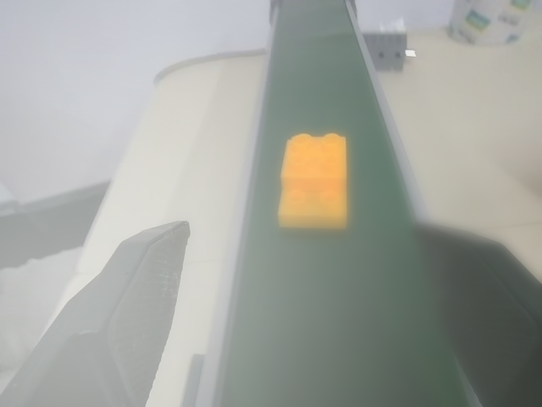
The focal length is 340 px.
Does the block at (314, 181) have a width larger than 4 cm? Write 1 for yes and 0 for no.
0

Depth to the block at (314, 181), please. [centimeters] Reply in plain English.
14.5 cm or so.

